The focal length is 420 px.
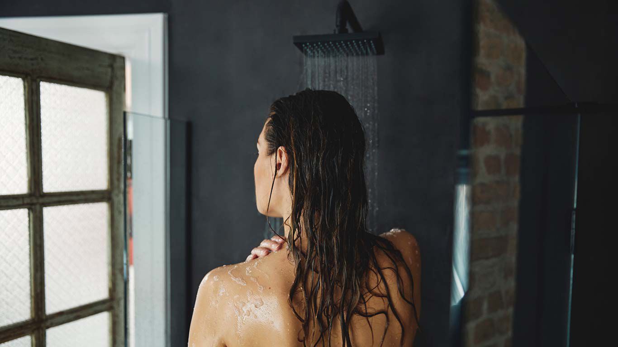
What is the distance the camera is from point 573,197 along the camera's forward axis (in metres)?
0.89

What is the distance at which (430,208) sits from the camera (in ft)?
4.83

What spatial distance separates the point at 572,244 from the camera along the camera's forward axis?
3.01 ft

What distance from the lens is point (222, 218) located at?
165 centimetres

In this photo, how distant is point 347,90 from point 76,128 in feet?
3.06

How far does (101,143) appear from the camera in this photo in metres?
1.51

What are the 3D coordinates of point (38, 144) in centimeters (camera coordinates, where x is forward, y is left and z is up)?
(133, 84, 9)

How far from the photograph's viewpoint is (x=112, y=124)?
5.05ft

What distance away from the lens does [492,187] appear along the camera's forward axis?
3.18 feet

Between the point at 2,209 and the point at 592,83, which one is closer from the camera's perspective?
the point at 592,83

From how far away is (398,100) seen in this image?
1486mm

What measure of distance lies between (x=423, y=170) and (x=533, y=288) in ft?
1.97

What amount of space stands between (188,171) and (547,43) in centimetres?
128

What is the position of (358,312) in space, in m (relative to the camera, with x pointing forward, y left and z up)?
(0.92, -0.11, -0.30)

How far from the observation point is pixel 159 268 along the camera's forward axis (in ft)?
5.16

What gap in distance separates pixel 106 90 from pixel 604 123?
1.49m

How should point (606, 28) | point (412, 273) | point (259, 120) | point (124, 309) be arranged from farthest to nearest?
1. point (259, 120)
2. point (124, 309)
3. point (412, 273)
4. point (606, 28)

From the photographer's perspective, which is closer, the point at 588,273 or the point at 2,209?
the point at 588,273

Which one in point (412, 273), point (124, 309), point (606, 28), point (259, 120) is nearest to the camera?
point (606, 28)

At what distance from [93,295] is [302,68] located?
111cm

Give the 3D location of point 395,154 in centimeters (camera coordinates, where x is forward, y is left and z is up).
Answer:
(150, -30, 7)

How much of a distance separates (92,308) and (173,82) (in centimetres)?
89
